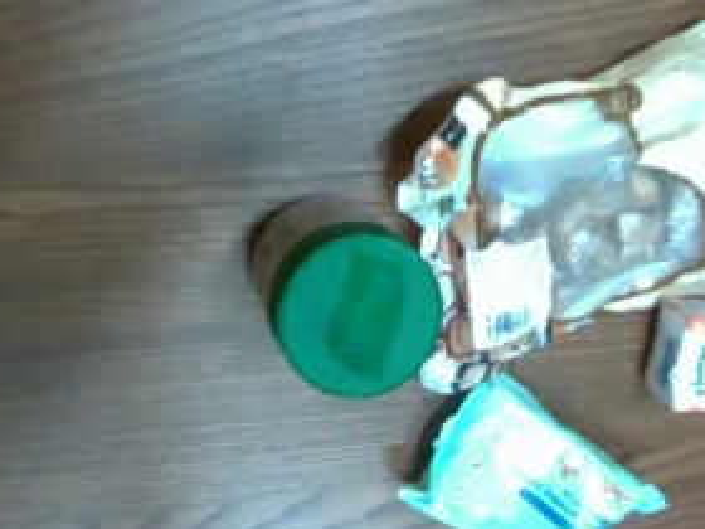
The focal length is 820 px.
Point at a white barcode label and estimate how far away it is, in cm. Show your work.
Pixel: (509, 268)
Opposite edges: (470, 298), (550, 289)
Size in the image = sqrt((550 - 470)^2 + (298 - 289)^2) = 81 px
Actual size ≈ 3.9 cm
Distance = focal length * actual size / size in the image = 820 * 3.9 / 81 = 39.5 cm
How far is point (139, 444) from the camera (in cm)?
38.7
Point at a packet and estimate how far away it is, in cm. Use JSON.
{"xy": [527, 489], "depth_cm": 40.6}
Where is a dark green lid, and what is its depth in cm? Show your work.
Pixel: (358, 311)
Opposite edges: (286, 349), (431, 272)
Size in the image = sqrt((431 - 286)^2 + (349 - 272)^2) = 164 px
Actual size ≈ 6.2 cm
Distance = focal length * actual size / size in the image = 820 * 6.2 / 164 = 31.0 cm
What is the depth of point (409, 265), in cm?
31.3
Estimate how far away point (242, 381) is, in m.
0.393
